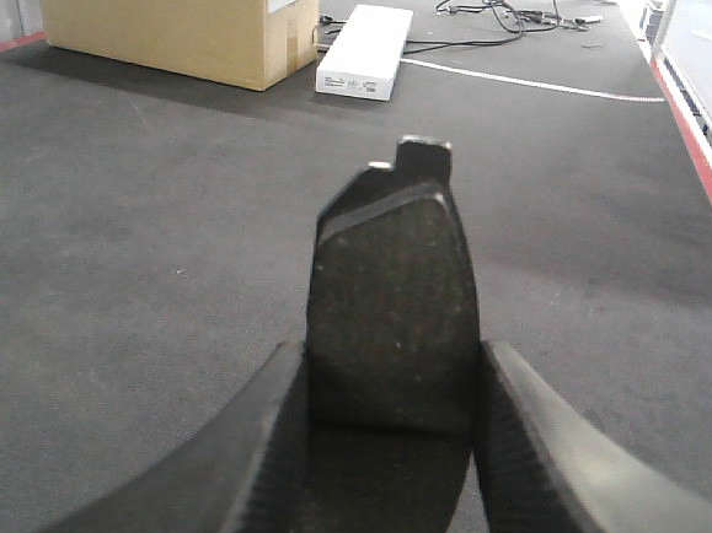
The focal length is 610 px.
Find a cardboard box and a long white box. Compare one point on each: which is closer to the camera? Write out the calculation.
Cardboard box: pixel (174, 22), depth ≈ 105.8 cm
Long white box: pixel (364, 53), depth ≈ 118.6 cm
Depths: 105.8 < 118.6
Answer: cardboard box
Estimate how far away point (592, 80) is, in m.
1.35
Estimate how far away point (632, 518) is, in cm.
6.6
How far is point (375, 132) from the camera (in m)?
0.98
